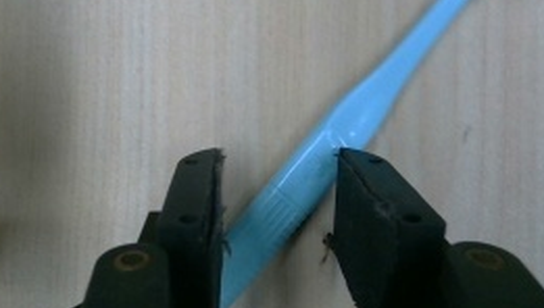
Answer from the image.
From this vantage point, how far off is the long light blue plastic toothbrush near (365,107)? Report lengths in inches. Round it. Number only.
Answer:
4
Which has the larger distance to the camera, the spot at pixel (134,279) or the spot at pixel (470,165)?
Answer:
spot at pixel (470,165)
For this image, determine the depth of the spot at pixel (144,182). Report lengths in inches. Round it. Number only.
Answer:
4
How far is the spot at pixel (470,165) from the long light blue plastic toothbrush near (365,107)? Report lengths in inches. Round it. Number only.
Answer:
1
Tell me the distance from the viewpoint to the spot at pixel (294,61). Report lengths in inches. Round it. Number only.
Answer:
5
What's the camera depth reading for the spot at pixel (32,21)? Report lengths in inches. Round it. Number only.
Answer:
5
